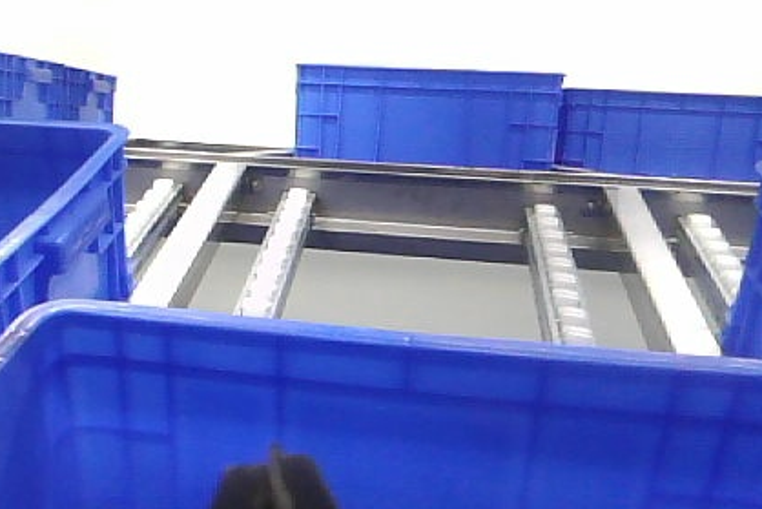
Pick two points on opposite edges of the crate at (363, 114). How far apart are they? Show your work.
Real size ≈ 41.2 cm
Edge pixels: (298, 112), (557, 122)
Apparent size = sqrt((557 - 298)^2 + (122 - 112)^2) = 259 px
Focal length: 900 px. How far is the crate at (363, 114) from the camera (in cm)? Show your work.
Depth = focal length * real size / apparent size = 900 * 41.2 / 259 = 143.2 cm
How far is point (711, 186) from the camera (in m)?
1.081
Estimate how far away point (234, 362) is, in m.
0.498
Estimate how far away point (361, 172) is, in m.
1.136
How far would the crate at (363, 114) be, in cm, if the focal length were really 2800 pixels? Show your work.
Depth = focal length * real size / apparent size = 2800 * 41.2 / 259 = 445.4 cm
